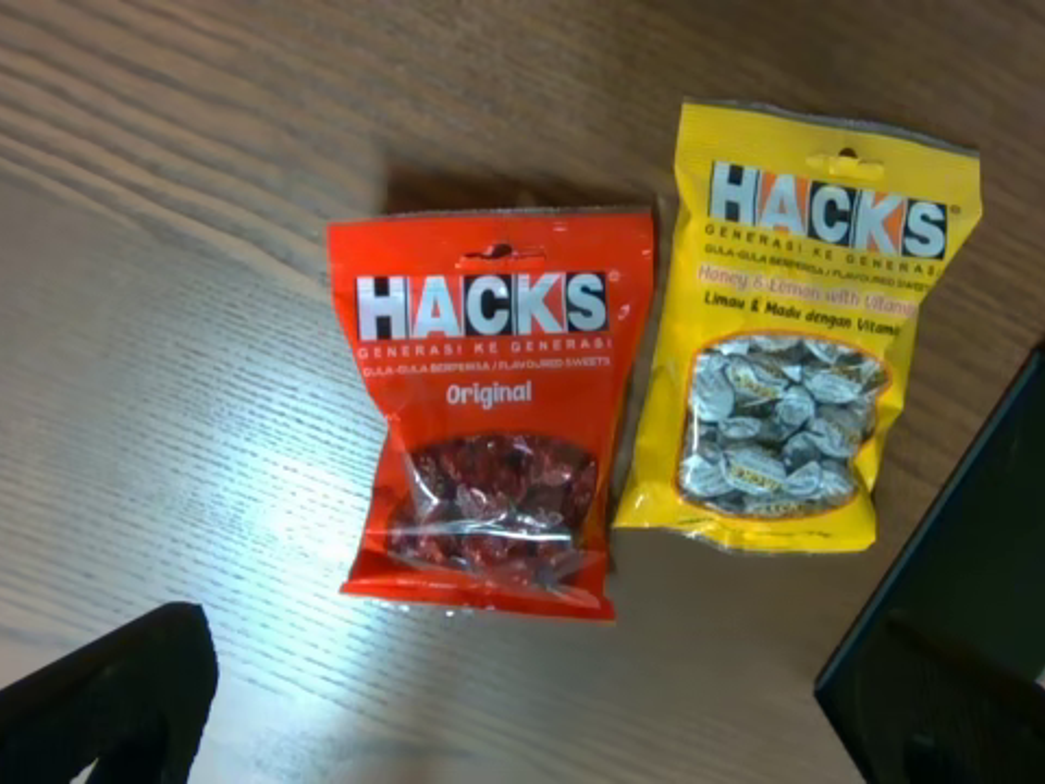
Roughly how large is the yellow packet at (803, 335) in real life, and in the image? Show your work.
Real size ≈ 16.7 cm
Opposite edges: (769, 549), (838, 119)
Size in pixels = √((838 − 769)² + (549 − 119)²) = 436 px
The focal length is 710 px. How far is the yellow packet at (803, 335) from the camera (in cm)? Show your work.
Depth = focal length × real size ÷ size in pixels = 710 × 16.7 ÷ 436 = 27.2 cm
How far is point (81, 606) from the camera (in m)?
0.305
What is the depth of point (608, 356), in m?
0.256
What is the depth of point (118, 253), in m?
0.264
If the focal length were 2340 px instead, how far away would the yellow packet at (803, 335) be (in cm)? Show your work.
Depth = focal length × real size ÷ size in pixels = 2340 × 16.7 ÷ 436 = 89.6 cm
